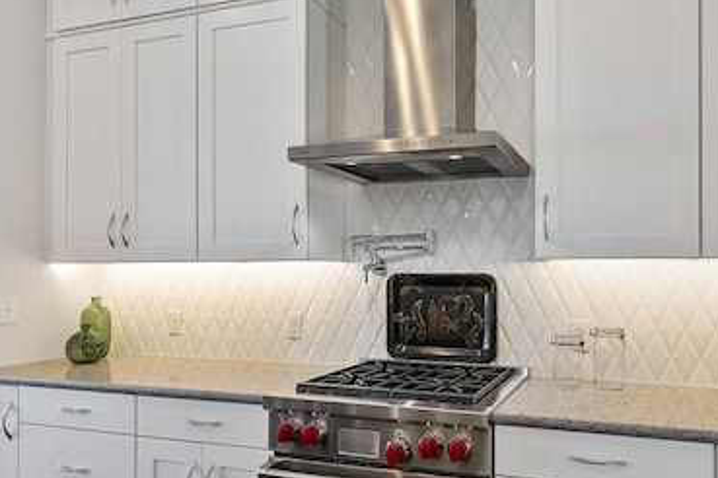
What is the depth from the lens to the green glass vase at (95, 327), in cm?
295.1
